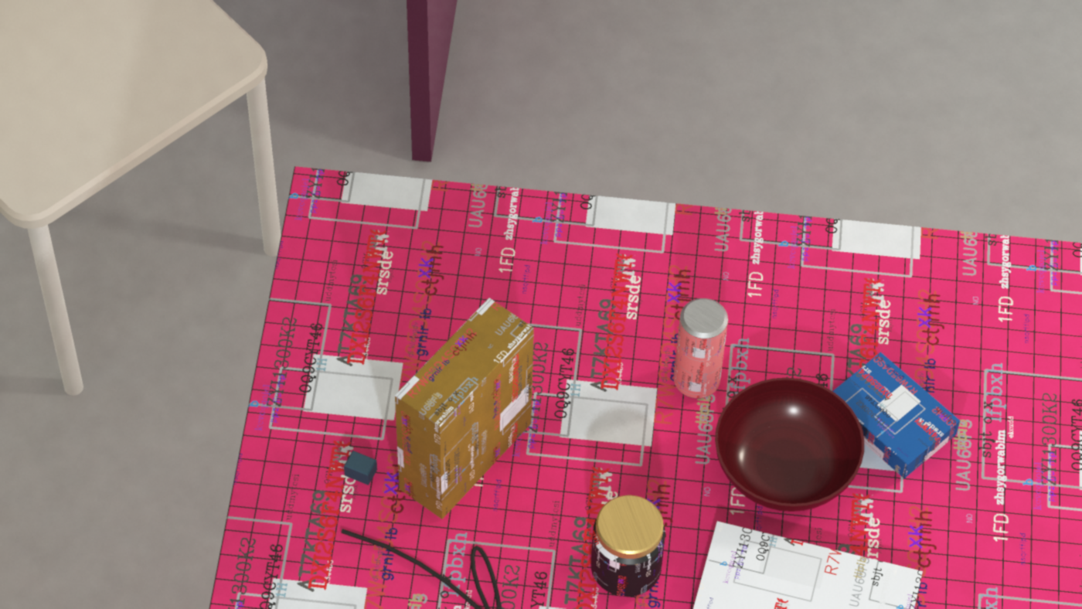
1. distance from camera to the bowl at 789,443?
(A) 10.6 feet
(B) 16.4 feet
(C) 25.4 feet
A
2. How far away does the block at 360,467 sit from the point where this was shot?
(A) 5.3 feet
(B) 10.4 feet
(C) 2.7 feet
B
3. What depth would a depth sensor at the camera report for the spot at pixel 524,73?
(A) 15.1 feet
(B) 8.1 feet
A
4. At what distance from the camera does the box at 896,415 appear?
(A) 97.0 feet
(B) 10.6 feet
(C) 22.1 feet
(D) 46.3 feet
B
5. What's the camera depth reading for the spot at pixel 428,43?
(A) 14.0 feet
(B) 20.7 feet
A
